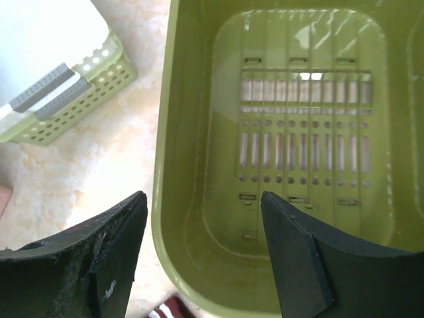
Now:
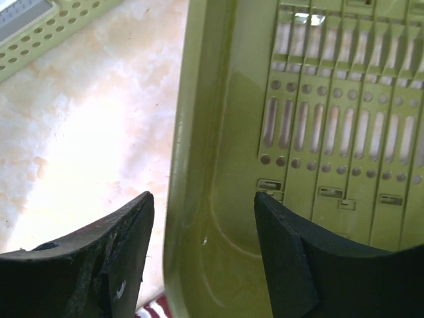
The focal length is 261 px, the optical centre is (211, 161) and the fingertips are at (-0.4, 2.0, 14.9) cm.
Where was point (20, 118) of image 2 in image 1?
[66, 162]
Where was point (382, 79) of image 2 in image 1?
[324, 111]
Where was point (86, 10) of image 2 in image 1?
[112, 86]
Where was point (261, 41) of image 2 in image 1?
[231, 93]
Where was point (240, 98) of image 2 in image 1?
[220, 133]
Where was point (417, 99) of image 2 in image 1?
[354, 122]
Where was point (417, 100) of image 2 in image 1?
[355, 123]
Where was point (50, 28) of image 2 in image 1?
[89, 99]
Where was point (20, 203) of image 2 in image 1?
[62, 226]
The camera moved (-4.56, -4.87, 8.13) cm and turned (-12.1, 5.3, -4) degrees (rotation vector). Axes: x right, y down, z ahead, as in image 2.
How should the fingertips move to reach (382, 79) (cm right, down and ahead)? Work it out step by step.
Match in image 1: (324, 111)
Lens distortion: small
Corrected for the turn = (324, 111) rotated by (12.1, -5.3, 4) degrees = (307, 61)
Shift in x = 307 - 382 = -75 px
Pixels from centre = 307 - 211 = 96 px
Depth = (focal length * move right - pixels from centre * move ahead) / shift = (261 * (-4.56) - 96 * 8.13) / (-75) = (-1190.16 - 780.48) / (-75) = -1970.64 / (-75) = 26.3 cm
Right of the camera ~ 17.5 cm
Down from the camera ~ -8.3 cm
From the fingertips = (right, down, depth) - fingertips = (17.5, -8.3, 26.3) - (-0.4, 2.0, 14.9) = (17.9, -10.3, 11.4) cm
Between the fingers? no
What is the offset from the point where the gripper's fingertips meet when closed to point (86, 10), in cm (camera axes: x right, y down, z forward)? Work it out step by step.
Match in image 1: (112, 86)
Lens distortion: small
Corrected for the turn = (112, 86) rotated by (12.1, -5.3, 4) degrees = (81, 8)
Shift in x = 81 - 86 = -5 px, too small to triangulate
Estimated depth ~ 25.6 cm
Right of the camera ~ -12.5 cm
Down from the camera ~ -15.0 cm
From the fingertips = (right, down, depth) - fingertips = (-12.5, -15.0, 25.6) - (-0.4, 2.0, 14.9) = (-12.1, -17.0, 10.7) cm
Between the fingers? no
